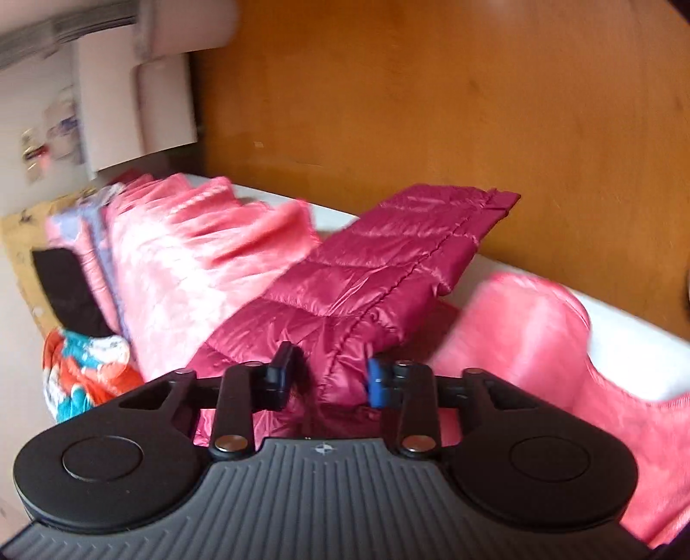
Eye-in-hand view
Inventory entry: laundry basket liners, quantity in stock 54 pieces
Which of the point at (475, 108) or the point at (355, 202) is the shorter distance from the camera? The point at (475, 108)
I need to know which is nearer the camera, the point at (91, 130) or the point at (195, 25). The point at (195, 25)
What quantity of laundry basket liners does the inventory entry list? The entry lists 54 pieces.
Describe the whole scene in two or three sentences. A black gripper reaches in from the bottom of the view toward a quilted dark red garment. Pink fabric lies on either side of it, with more cloth in various colours at the left. A smooth brown surface fills the upper right, and pale boxy items sit at the upper left.
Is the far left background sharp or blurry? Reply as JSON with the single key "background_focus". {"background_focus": "blurry"}
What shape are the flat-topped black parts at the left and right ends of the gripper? Rounded, like discs
Give me the range from the camera to the point at (102, 160). Round it. About 70 centimeters
